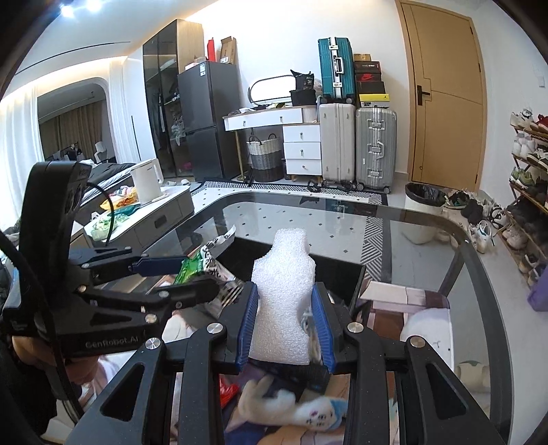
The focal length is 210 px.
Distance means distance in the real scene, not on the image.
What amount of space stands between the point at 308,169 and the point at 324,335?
1.93 meters

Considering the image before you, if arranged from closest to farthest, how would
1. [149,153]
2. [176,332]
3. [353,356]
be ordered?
[353,356] → [176,332] → [149,153]

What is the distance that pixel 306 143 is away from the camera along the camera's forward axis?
1742 mm

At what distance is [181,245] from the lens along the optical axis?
42.3 centimetres

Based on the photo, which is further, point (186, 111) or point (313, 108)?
point (186, 111)

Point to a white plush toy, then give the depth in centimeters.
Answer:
(308, 411), 12.7 centimeters

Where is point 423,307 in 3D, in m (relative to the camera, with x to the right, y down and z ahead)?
(0.188, 0.095, 0.228)

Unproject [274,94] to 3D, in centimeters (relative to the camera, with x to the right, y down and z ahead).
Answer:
(-11.3, -153.7, 188.4)

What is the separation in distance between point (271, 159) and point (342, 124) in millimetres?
788

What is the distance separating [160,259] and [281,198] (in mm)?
470

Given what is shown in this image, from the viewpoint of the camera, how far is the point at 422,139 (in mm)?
1634

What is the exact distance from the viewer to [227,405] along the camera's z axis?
15.2 cm

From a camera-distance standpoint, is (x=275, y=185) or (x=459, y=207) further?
(x=275, y=185)

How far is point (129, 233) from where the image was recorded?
75.0 centimetres

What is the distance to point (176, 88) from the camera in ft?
6.14

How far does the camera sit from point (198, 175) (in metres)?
2.38

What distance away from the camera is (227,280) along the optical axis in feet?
0.53

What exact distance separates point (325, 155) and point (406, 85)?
1188 mm
